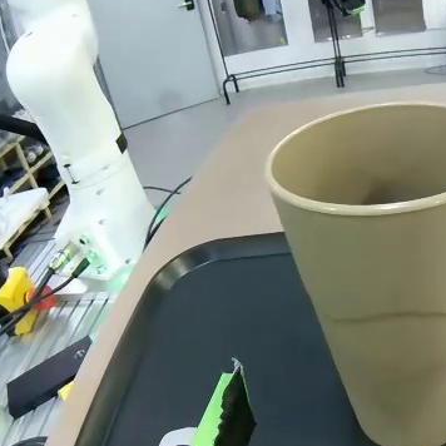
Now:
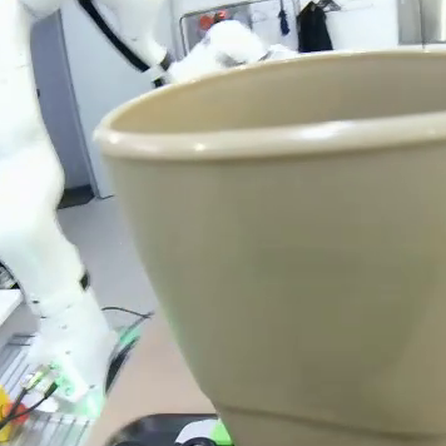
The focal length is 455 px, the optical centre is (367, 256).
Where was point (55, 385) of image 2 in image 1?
[86, 262]
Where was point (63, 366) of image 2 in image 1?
[95, 240]
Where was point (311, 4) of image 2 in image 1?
out of view
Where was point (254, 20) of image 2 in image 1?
out of view
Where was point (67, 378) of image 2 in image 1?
[99, 255]
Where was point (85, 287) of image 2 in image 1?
[122, 150]
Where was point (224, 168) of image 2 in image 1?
moved
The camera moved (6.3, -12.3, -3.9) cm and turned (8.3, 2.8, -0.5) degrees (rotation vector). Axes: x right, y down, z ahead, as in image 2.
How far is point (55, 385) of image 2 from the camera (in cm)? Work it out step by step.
In image 1: (86, 262)
Lens distortion: too large to triangulate
Depth ≈ 60.9 cm
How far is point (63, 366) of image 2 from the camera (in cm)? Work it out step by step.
In image 1: (95, 240)
Lens distortion: too large to triangulate
Depth ≈ 60.5 cm
